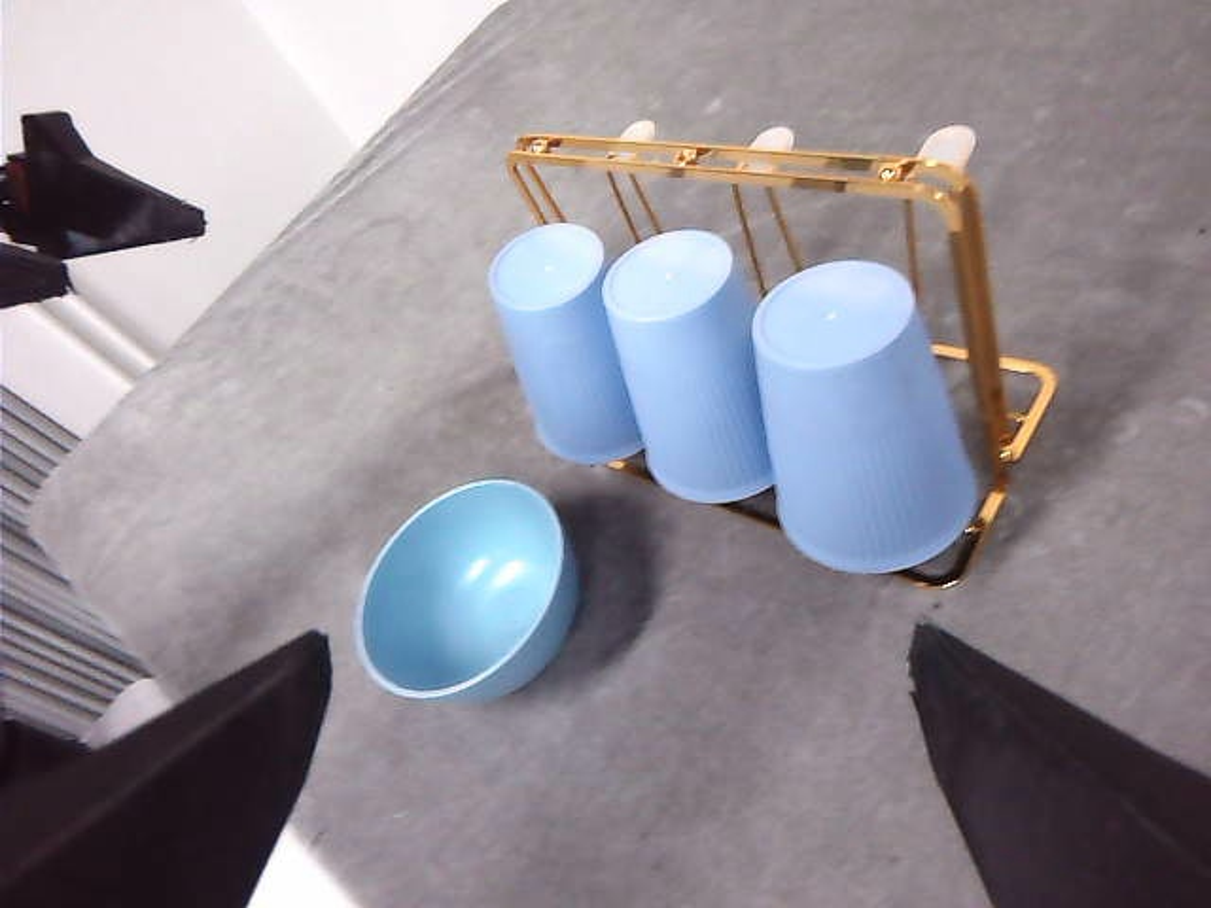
To move the cup onto the spot of the tall ribbed medium-blue tumbler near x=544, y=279 by the shortest path, which way does it go in the image, left or right? -> Left
If something is placed just right of the cup in the picture, is it on the side of the cup that faces the tall ribbed medium-blue tumbler? -> No
